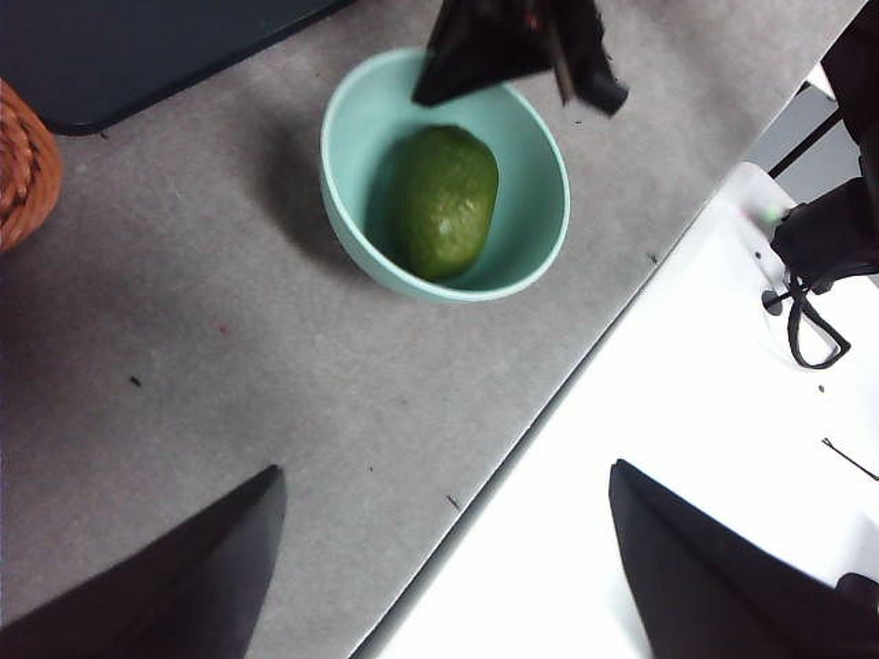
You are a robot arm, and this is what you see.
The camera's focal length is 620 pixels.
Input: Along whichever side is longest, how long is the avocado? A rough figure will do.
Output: 8cm
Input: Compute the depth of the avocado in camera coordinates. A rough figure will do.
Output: 31cm
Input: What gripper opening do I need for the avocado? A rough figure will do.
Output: 5cm
